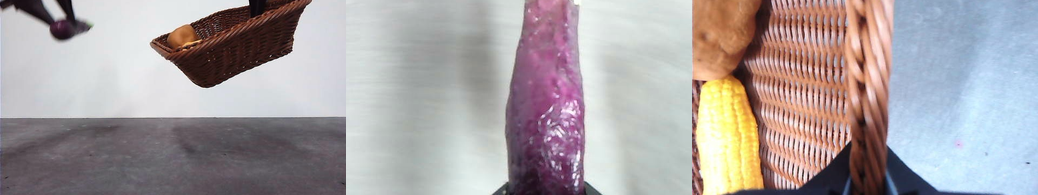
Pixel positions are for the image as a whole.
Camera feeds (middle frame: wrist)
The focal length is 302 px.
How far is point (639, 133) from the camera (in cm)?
43.1
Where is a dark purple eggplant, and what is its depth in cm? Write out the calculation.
Location: (547, 151)
Edge pixels: (506, 134), (584, 130)
Size in the image = sqrt((584 - 506)^2 + (134 - 130)^2) = 78 px
Actual size ≈ 2.9 cm
Depth = focal length * actual size / size in the image = 302 * 2.9 / 78 = 11.2 cm
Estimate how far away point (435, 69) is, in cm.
34.7
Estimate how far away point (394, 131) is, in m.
0.317
